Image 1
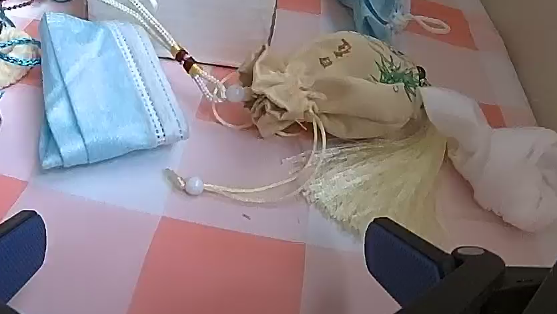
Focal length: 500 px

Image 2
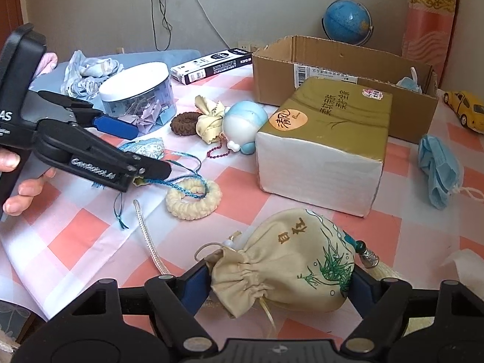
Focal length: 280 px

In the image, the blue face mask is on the right.
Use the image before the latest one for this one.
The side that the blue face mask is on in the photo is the left.
